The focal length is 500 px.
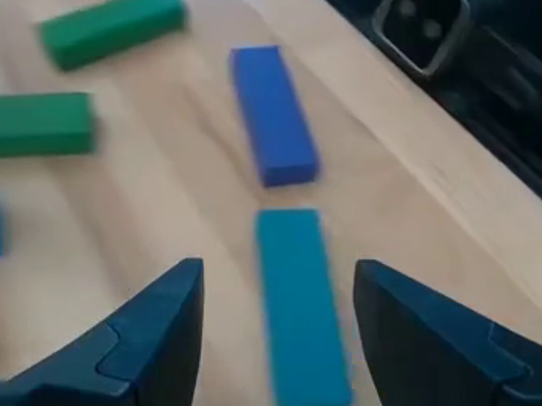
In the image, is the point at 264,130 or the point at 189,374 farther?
the point at 264,130

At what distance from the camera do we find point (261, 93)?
231 millimetres

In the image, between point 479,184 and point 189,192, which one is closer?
point 189,192

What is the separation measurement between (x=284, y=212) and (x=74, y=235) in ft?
0.271

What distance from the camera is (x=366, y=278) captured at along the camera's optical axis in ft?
0.324

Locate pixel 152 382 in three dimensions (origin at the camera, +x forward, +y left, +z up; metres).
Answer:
(0.066, 0.016, -0.024)

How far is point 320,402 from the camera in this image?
0.160 m

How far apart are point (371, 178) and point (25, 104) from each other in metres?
0.155

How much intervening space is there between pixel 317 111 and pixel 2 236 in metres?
0.152

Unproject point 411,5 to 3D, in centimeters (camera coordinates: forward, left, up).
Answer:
(25.0, -6.8, 9.7)

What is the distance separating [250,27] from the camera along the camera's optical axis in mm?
279

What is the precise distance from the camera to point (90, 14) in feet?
0.798

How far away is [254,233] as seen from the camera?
0.669ft

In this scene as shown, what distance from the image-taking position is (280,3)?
0.295m

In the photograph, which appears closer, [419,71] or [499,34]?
[499,34]

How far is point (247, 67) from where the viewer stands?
0.240m

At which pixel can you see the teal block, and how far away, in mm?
[298, 304], 173 mm

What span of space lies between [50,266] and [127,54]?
12.3 centimetres
